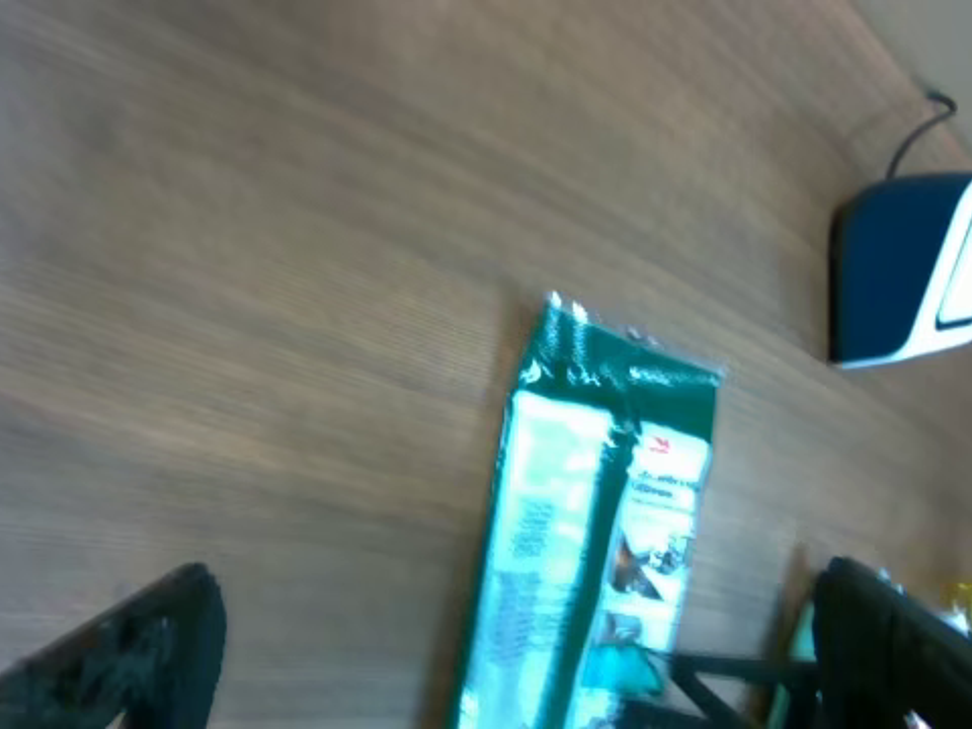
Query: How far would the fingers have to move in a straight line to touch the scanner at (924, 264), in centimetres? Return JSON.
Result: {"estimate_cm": 36.5}
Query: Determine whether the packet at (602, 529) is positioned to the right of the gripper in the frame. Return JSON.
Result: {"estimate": true}
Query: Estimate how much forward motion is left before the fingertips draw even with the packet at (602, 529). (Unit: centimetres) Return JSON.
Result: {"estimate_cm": 17.4}
